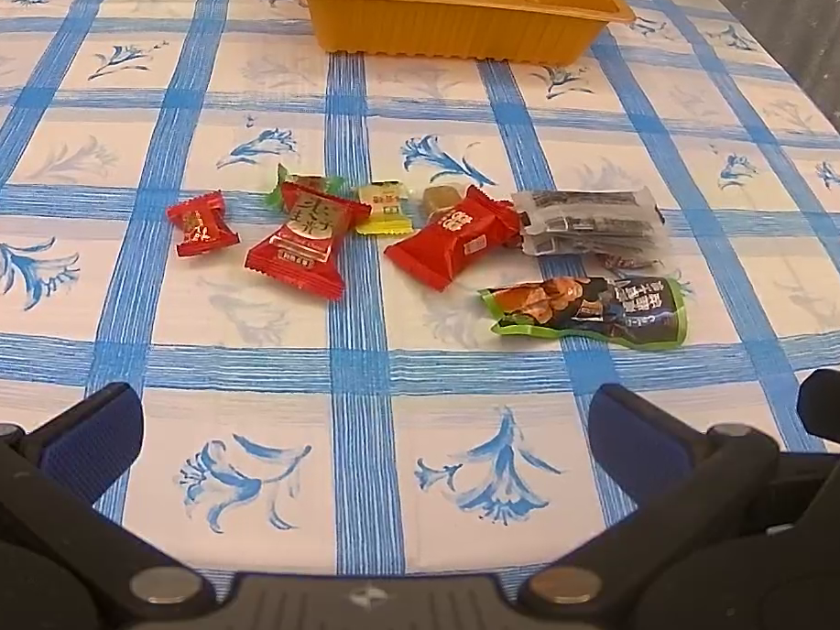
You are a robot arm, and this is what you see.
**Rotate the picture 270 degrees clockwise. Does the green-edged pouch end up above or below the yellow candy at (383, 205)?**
above

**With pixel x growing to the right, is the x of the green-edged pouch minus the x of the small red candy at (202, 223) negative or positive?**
positive

